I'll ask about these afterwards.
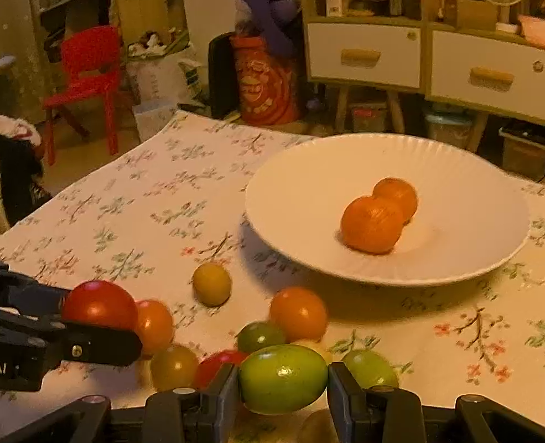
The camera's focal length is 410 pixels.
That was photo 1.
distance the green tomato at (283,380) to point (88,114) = 2.0 meters
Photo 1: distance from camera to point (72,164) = 1.5 meters
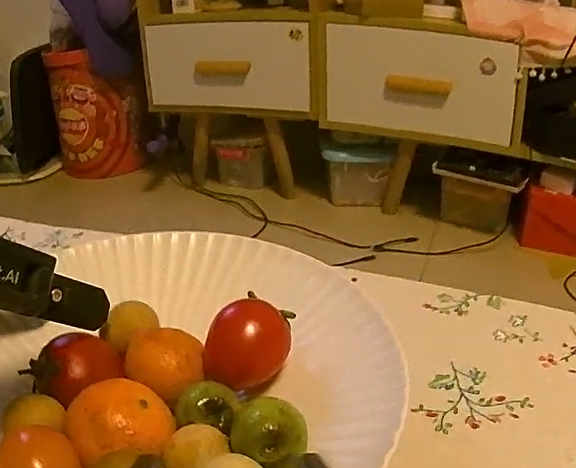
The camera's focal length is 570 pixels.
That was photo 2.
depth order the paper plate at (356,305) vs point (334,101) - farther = point (334,101)
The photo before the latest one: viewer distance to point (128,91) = 1.7 meters
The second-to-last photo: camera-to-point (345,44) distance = 1.2 meters
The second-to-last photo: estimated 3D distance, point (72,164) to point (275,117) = 0.8 meters
